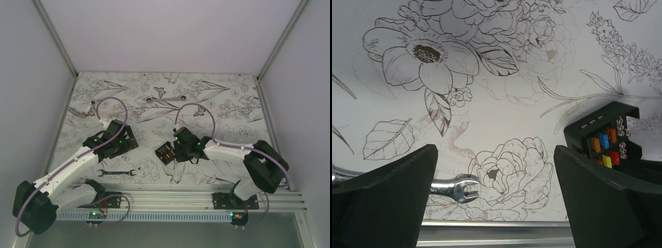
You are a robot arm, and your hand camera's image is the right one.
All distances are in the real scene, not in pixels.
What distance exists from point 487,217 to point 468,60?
203mm

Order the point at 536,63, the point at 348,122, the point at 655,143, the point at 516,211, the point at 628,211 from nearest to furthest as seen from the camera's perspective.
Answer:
the point at 628,211 < the point at 348,122 < the point at 536,63 < the point at 516,211 < the point at 655,143

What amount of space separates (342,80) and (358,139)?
0.055 m

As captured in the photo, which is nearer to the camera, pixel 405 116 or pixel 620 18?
pixel 405 116

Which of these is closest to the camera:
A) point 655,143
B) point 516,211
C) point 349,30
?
point 349,30

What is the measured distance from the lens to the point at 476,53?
202 millimetres

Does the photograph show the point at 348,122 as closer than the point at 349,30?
No

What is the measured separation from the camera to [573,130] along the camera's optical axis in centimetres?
25.5

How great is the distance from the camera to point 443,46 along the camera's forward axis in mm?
191

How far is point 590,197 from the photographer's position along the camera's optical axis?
9.2cm

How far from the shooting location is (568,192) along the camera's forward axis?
0.398 ft

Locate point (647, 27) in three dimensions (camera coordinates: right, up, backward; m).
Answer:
(0.186, 0.119, -0.253)

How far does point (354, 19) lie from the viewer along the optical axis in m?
0.164

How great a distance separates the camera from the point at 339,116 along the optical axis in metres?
0.184

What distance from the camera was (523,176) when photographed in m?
0.273

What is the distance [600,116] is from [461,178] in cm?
18.8

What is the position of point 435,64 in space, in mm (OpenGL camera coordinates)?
(-57, 56, -194)

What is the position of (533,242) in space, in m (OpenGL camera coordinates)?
(0.057, -0.187, -0.324)

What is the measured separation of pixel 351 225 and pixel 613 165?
29.0cm

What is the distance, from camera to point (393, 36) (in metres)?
0.176

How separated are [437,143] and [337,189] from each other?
0.151 meters

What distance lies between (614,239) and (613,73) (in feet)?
0.782

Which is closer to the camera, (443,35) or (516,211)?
(443,35)
